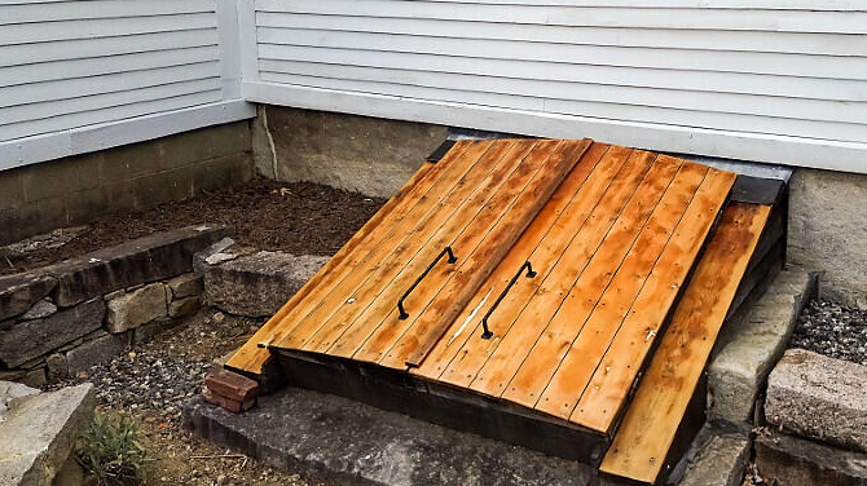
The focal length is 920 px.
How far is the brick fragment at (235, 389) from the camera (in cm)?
337.3
